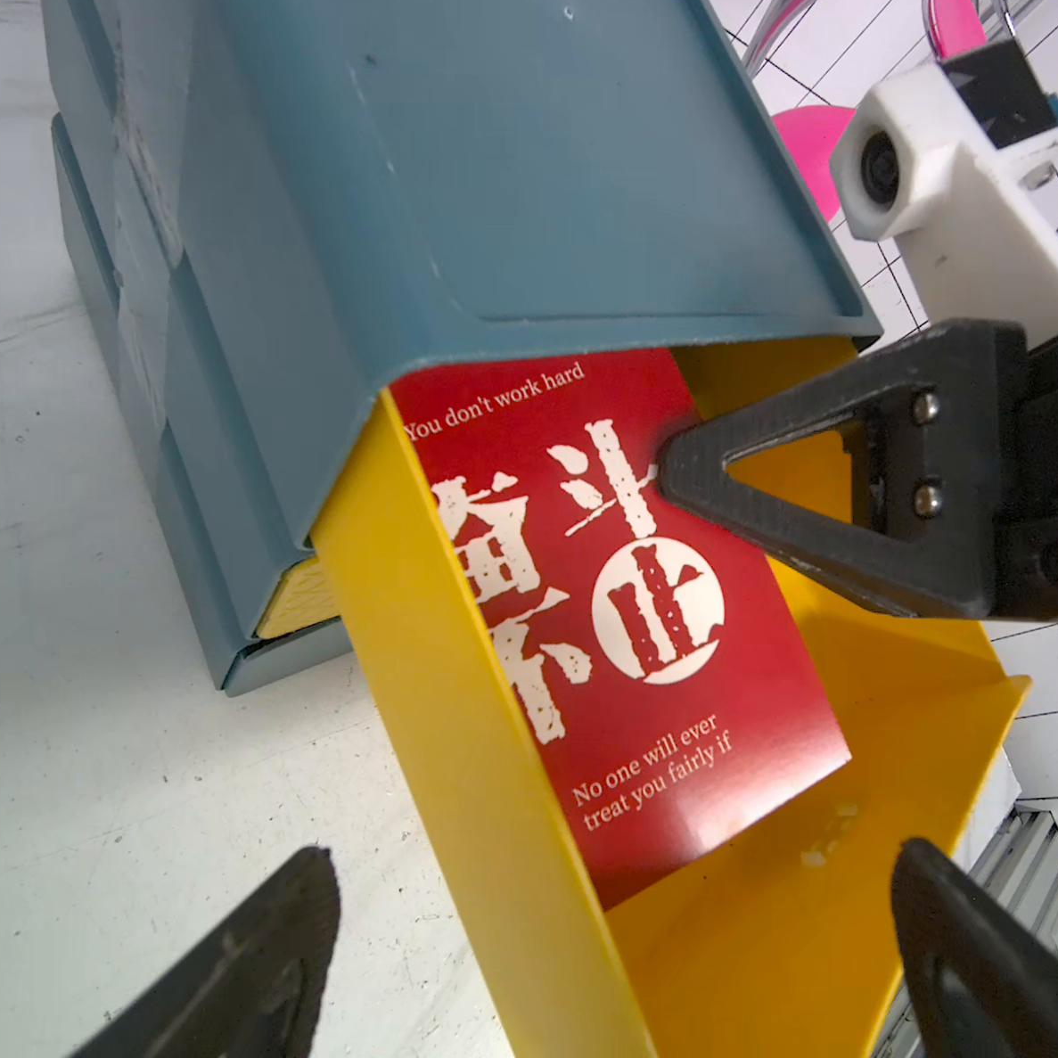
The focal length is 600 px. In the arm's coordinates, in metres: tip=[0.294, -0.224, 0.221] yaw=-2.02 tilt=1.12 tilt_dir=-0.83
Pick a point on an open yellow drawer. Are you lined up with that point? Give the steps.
Open yellow drawer: pixel (782, 961)
Going straight down, the gripper lands at: (568, 866)
Error right in the image ≈ 0.069 m
Error up in the image ≈ -0.017 m
Image right, in the arm's axes = (cos(yaw), sin(yaw)) = (cos(-2.02), sin(-2.02)) = (-0.434, -0.901)
Image up, in the arm's axes = (-sin(yaw), cos(yaw)) = (0.901, -0.434)
Move = error right * image right + error up * image up = 0.069 * (-0.434, -0.901) + (-0.017) * (0.901, -0.434) = (-0.045, -0.055) m
Goal = tip + move = (0.294, -0.224) + (-0.045, -0.055) = (0.249, -0.279) m
Distance to move = sqrt((-0.045)^2 + (-0.055)^2) = 0.071 m
Lined up (within 0.02 m)? 0.071 >= 0.02, so no
